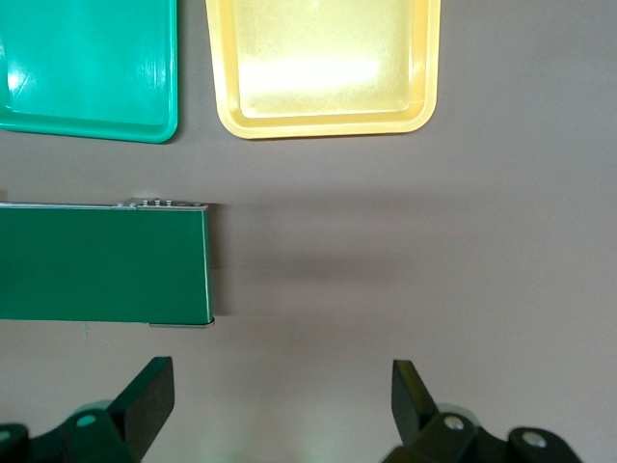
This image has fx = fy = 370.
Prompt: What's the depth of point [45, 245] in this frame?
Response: Roughly 45.4 centimeters.

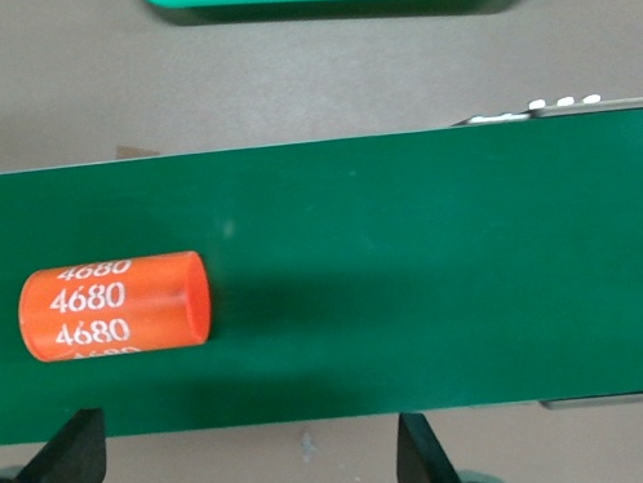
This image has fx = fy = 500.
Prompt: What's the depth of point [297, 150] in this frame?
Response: Roughly 25.5 centimeters.

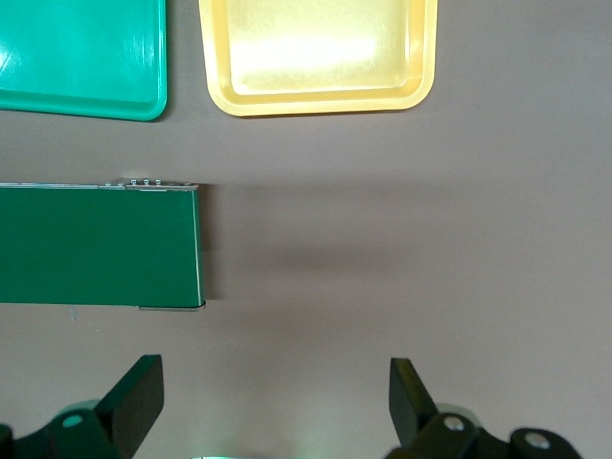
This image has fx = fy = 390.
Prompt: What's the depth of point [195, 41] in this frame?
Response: Roughly 46.2 centimeters.

